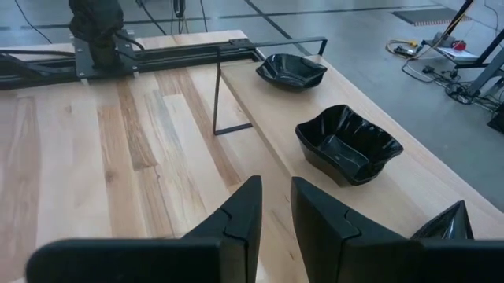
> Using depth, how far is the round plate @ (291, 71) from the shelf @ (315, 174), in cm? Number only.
17.4
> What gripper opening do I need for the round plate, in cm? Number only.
8.8
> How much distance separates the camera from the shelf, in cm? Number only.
28.4
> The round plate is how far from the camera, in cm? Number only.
38.4
